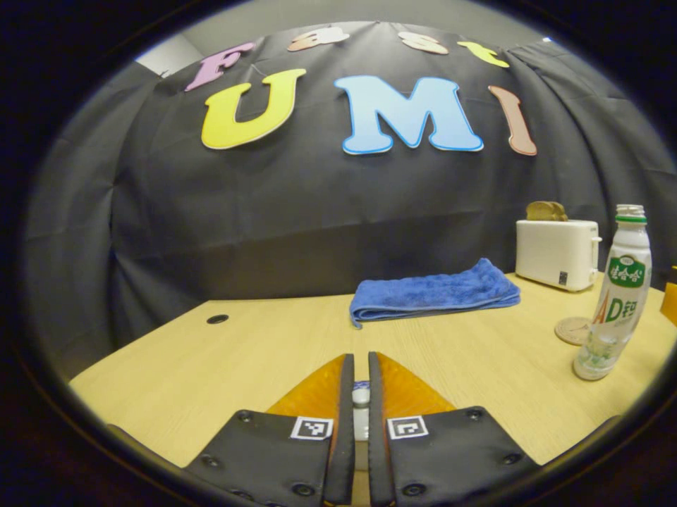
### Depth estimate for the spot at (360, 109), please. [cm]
48.1 centimeters

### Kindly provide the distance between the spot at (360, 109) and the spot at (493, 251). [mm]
563 millimeters

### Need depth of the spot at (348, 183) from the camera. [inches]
20.1 inches

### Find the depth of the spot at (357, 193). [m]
0.513 meters

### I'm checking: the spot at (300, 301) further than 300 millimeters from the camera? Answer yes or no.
yes

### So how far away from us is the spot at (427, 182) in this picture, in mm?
493 millimeters

